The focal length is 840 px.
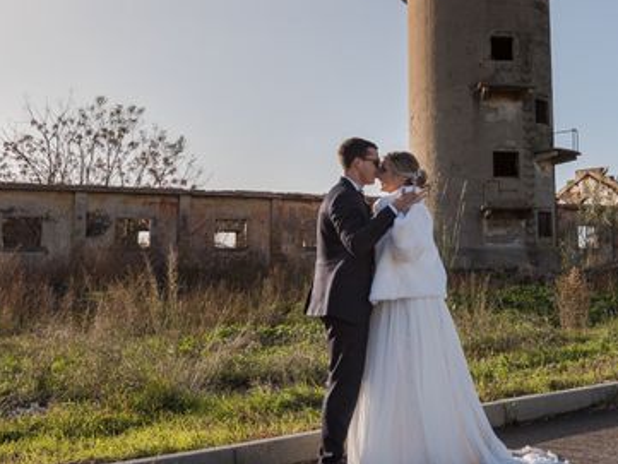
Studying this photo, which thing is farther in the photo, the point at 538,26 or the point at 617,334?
the point at 538,26

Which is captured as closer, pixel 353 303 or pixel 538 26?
pixel 353 303

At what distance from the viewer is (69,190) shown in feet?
80.0

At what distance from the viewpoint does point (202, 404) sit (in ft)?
24.4

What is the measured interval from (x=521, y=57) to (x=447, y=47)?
2660 millimetres

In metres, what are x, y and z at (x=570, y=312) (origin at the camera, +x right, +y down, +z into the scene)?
(4.01, 1.24, 12.62)

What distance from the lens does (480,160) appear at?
93.9ft

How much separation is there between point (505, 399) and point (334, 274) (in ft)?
8.50

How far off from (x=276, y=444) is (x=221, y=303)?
29.2ft

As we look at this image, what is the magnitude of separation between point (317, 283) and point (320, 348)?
462cm

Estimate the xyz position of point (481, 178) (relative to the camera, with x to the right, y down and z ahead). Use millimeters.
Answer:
(5979, -1824, 28475)

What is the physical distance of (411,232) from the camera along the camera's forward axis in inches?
209

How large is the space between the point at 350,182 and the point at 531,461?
2.17 m

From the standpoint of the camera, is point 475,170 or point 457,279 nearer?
point 457,279

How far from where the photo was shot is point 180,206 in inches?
991

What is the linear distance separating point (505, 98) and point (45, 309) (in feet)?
63.3

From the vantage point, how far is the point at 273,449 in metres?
5.88

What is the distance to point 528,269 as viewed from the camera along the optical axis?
28191 millimetres

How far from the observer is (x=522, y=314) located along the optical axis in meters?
13.8

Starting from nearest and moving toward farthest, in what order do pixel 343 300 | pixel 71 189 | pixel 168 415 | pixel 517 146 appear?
pixel 343 300, pixel 168 415, pixel 71 189, pixel 517 146

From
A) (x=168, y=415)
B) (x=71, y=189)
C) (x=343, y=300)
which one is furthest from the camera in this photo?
(x=71, y=189)

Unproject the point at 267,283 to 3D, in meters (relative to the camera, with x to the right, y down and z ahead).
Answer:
(-0.76, 0.96, 16.24)

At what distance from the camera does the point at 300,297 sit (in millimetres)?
18132
